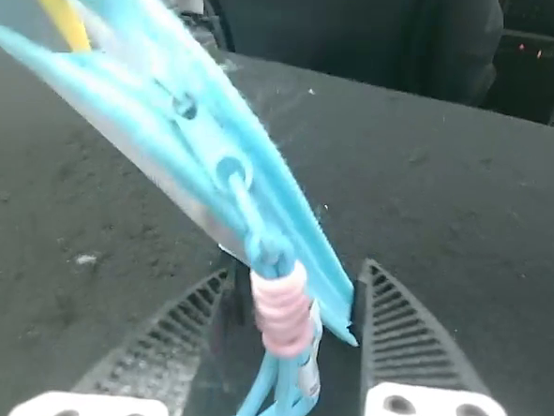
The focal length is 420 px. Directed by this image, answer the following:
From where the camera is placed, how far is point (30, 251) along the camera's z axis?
0.964ft

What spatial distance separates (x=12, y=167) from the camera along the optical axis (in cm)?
36.2

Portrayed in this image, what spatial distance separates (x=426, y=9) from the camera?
0.59 m

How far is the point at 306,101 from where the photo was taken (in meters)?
0.43

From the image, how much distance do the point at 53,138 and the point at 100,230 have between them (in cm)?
14.0

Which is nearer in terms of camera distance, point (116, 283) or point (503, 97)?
point (116, 283)

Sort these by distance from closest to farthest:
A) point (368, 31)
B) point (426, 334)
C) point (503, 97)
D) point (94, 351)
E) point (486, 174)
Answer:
1. point (426, 334)
2. point (94, 351)
3. point (486, 174)
4. point (368, 31)
5. point (503, 97)

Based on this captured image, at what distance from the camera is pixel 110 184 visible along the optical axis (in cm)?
34.3

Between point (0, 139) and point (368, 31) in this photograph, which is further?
point (368, 31)

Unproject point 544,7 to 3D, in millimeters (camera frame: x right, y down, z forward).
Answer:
(787, -593, 1219)

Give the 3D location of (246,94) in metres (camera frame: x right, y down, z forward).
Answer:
(-0.032, -0.119, 0.440)

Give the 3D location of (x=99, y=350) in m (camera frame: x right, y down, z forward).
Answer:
(-0.098, 0.079, 0.239)

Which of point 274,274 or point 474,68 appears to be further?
point 474,68

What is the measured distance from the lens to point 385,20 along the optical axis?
60.0 centimetres

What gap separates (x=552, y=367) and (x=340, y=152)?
0.22 meters

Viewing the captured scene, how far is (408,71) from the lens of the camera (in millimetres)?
673

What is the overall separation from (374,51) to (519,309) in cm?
49.4

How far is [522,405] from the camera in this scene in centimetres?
21.1

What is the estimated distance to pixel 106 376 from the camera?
8.2 centimetres

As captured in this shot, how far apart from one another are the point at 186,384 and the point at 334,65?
65.8 centimetres

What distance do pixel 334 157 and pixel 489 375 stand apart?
20.1 centimetres

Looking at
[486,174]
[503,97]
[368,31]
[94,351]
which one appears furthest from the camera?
[503,97]
